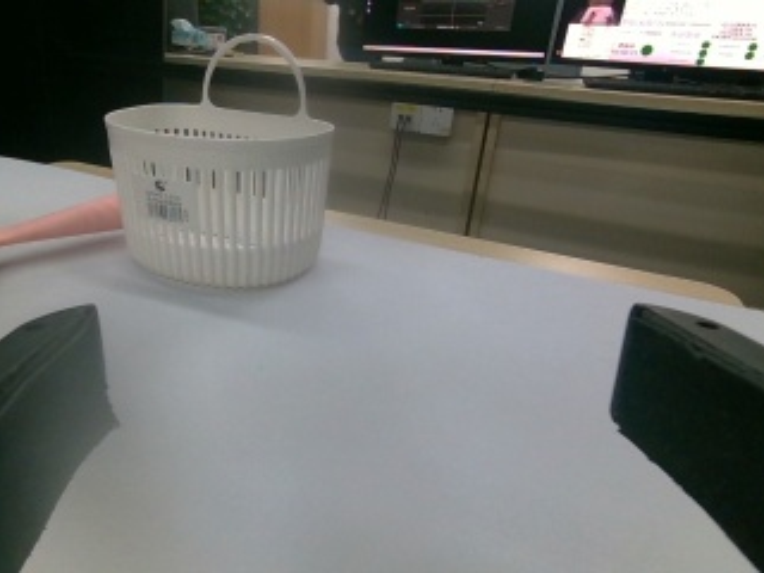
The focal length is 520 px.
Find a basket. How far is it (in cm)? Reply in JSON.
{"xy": [223, 170], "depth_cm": 30.6}
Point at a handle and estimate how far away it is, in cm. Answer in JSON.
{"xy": [261, 39], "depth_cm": 37.9}
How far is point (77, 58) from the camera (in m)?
1.29
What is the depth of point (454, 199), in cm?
150.5
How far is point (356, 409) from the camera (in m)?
0.24
